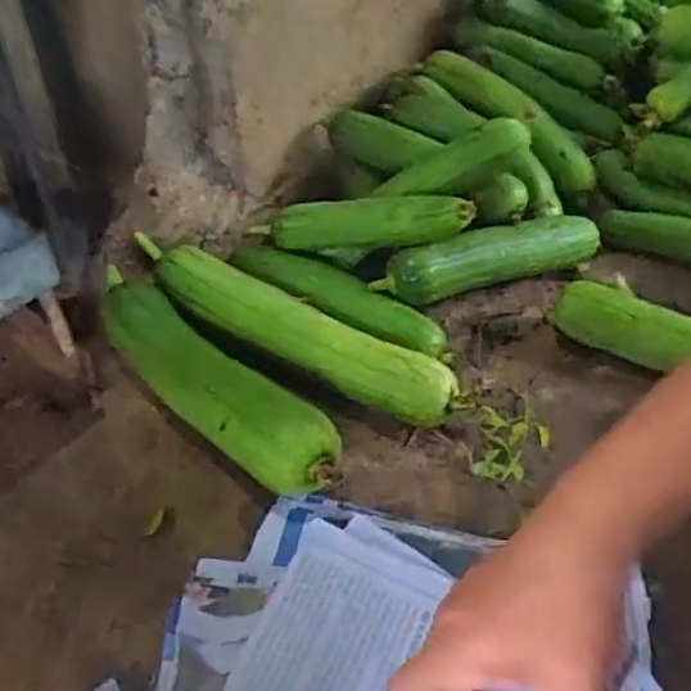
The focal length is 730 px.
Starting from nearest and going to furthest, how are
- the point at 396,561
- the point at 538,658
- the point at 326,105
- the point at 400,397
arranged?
the point at 538,658 → the point at 396,561 → the point at 400,397 → the point at 326,105

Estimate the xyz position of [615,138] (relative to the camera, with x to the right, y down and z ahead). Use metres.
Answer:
(0.345, -0.265, 0.928)

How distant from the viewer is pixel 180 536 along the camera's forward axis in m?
0.587

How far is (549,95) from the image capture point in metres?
0.949

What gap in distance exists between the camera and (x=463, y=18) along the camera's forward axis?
3.289ft

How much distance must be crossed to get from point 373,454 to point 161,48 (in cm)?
47.6

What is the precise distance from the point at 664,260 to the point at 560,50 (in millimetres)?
384

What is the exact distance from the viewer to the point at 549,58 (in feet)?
3.333

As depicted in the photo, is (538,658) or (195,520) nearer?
(538,658)

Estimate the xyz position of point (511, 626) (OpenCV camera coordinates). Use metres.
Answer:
(0.067, 0.113, 0.293)

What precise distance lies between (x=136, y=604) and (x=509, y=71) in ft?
2.558

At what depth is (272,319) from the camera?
68.4 cm

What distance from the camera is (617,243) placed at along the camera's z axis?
2.692 feet

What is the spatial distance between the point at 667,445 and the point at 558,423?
372mm

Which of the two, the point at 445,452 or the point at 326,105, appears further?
the point at 326,105

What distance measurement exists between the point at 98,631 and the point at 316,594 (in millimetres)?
167

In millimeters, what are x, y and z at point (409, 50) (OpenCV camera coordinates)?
(92, -426, 1051)

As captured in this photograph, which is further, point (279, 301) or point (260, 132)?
point (260, 132)

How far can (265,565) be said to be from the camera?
551mm

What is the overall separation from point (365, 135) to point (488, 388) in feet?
1.066

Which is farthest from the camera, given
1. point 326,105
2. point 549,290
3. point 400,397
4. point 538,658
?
point 326,105

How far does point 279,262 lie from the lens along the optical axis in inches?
29.03

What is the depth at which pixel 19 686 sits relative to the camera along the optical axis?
517 mm
